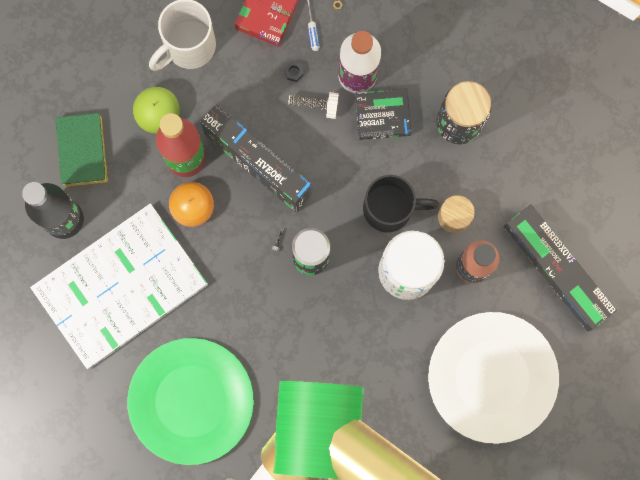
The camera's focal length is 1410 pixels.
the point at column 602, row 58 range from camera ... 2.13 m.
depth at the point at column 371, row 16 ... 2.14 m.
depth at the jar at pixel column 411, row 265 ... 1.94 m.
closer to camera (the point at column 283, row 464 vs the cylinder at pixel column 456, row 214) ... The point at column 283, row 464.
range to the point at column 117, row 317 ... 2.05 m.
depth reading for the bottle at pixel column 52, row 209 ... 1.92 m.
